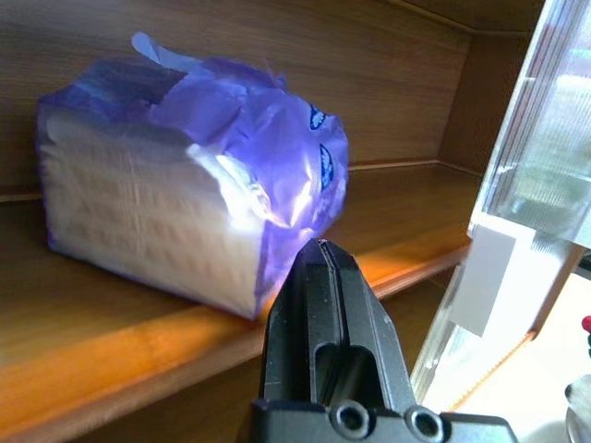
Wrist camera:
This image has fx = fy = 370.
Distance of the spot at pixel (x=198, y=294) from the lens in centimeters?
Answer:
About 13.4 cm.
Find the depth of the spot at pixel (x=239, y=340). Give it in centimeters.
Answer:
About 11.9 cm.
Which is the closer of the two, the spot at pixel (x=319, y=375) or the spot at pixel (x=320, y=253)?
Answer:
The spot at pixel (x=319, y=375).
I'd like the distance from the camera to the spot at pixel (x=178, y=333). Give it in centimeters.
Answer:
About 11.7 cm.
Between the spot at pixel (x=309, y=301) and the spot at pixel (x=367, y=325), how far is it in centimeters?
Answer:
About 1.2 cm.
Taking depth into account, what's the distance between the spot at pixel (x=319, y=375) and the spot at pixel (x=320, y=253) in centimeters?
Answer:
About 3.4 cm.
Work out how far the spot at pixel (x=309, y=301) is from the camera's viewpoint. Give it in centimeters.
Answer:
About 7.5 cm.
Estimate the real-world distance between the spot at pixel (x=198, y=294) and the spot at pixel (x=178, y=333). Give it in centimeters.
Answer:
About 1.9 cm.
